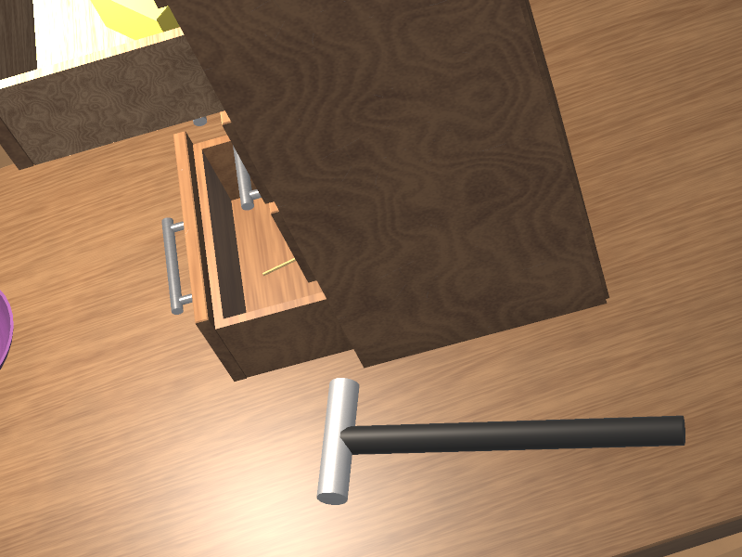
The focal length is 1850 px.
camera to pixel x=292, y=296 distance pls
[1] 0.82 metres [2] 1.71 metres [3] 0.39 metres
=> [2]
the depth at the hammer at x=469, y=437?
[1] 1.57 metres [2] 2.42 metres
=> [1]
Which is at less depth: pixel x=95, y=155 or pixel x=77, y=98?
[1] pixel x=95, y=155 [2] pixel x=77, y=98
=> [2]
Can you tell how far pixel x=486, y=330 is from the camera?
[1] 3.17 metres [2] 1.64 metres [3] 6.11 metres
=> [2]
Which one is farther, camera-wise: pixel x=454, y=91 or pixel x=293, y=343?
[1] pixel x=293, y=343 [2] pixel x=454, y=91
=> [1]
